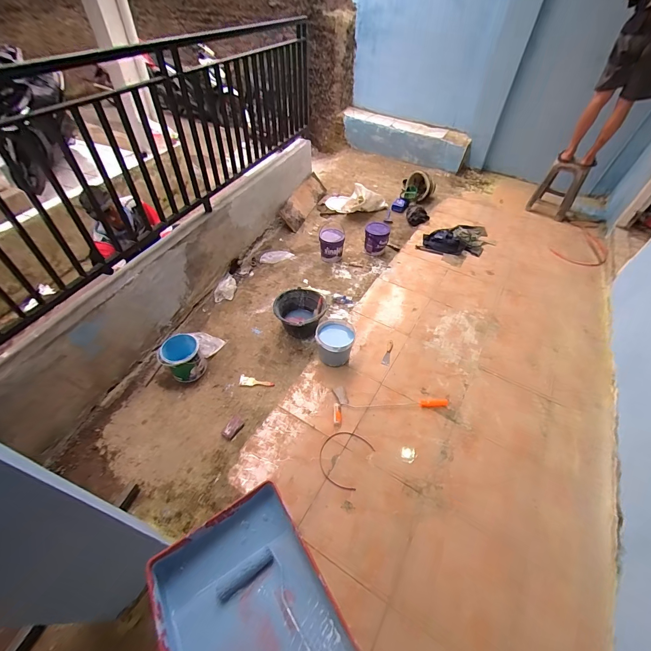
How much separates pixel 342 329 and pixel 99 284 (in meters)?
1.235

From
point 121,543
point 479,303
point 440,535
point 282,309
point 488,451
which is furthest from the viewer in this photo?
point 479,303

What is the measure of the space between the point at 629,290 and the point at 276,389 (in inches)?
88.15

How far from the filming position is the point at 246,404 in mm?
1657

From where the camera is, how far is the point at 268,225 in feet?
8.395

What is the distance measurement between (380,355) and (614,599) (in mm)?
1278

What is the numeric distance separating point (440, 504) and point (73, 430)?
5.858 feet

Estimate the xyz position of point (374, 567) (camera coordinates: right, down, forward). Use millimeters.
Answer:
(184, 912, 1214)

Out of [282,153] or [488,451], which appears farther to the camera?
[282,153]

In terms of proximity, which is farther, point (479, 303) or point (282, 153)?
point (282, 153)

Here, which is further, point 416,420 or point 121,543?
point 416,420

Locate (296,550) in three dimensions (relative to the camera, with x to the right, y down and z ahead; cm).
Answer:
(-5.9, 46.1, 65.9)

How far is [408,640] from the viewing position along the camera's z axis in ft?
3.439

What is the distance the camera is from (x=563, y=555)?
125.2cm

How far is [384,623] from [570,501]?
91.3cm

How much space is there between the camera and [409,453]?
4.806 feet

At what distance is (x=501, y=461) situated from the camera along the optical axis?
146.8 cm

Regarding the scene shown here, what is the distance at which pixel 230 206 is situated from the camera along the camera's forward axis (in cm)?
210.0

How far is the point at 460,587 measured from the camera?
46.98 inches

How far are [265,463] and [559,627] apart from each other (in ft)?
4.016

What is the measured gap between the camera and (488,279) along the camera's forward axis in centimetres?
239.2

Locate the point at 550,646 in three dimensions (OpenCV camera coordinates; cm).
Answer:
(75.9, 108.3, 108.4)

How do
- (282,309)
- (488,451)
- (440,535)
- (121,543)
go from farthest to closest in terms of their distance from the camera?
(282,309) > (488,451) > (440,535) > (121,543)
